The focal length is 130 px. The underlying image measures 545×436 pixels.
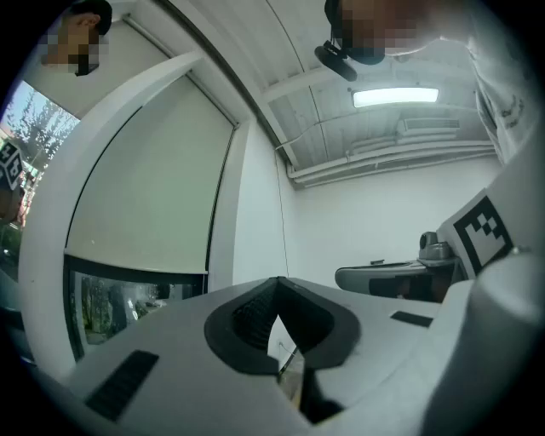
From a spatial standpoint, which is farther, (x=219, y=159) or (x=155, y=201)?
(x=219, y=159)

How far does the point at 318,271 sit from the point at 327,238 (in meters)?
0.504

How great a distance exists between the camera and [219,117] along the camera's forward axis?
3.169 feet

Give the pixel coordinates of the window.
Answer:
(111, 306)

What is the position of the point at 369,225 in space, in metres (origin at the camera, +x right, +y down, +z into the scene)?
(1.392, 0.128, 1.632)

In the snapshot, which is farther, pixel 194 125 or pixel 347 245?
pixel 347 245

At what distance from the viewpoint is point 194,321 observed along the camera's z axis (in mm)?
45

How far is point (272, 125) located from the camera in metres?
1.309

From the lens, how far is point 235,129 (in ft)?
3.811

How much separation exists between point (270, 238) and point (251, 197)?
0.389 m

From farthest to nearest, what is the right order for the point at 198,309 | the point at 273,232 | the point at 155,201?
the point at 273,232
the point at 155,201
the point at 198,309

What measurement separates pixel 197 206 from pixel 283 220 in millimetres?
931

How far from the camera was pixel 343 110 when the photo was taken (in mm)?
1217

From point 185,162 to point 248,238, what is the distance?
0.630 meters

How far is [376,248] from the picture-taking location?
1489 millimetres

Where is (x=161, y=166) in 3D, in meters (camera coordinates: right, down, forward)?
(-0.596, -0.266, 0.527)

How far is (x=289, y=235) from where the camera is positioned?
1.539 metres

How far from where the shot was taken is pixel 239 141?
1.037 meters
